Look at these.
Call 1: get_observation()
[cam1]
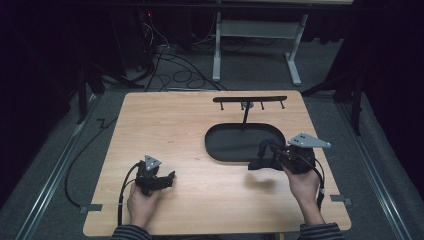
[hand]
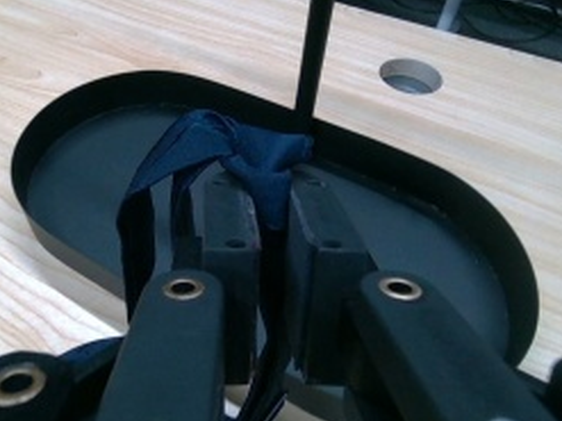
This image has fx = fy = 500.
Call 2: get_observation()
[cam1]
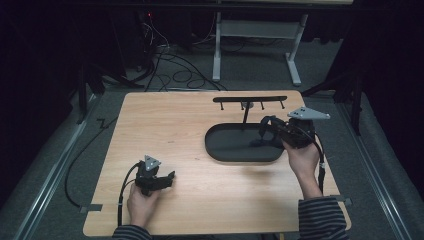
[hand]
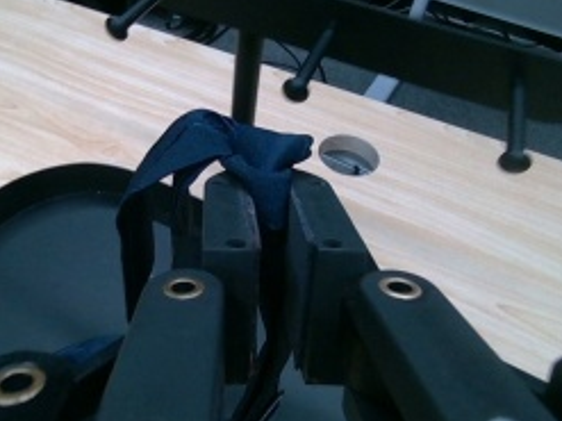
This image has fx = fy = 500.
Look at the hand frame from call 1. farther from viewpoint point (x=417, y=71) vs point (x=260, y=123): Point (x=417, y=71).
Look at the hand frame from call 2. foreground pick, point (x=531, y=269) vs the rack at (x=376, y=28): The rack at (x=376, y=28).
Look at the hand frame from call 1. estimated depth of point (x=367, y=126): 36.3 cm.
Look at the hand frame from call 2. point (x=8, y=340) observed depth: 26.8 cm.
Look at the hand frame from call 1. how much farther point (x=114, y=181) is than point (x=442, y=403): 24.8 cm.
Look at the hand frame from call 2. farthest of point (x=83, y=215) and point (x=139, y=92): Point (x=139, y=92).
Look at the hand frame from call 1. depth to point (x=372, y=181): 32.0 cm.
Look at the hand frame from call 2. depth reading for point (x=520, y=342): 31.9 cm.
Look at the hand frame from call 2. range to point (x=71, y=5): 52.2 cm.
